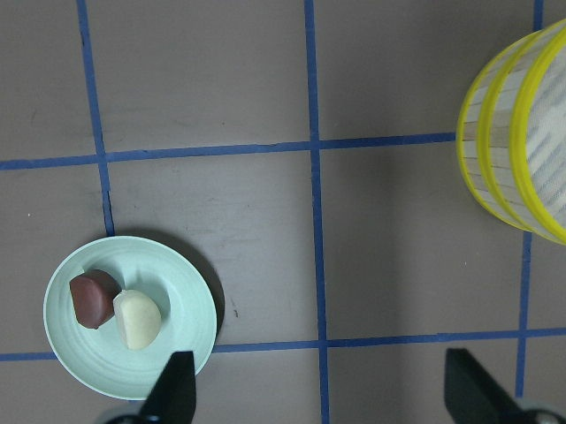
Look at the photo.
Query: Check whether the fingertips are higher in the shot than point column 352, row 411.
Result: Yes.
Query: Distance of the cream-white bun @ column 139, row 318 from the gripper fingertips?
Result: The cream-white bun @ column 139, row 318 is 0.340 metres away.
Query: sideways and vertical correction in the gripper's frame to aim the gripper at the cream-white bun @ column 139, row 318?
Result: To center the cream-white bun @ column 139, row 318 on the tool axis, the gripper moves 0.173 metres to the left and 0.088 metres down.
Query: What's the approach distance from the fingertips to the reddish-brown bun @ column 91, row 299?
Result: Still 0.285 metres.
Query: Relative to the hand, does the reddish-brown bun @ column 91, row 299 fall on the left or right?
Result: I'd say left.
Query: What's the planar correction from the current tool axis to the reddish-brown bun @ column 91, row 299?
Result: Go 0.226 metres to the left and 0.067 metres down.
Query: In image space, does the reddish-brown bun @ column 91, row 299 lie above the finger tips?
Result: Yes.
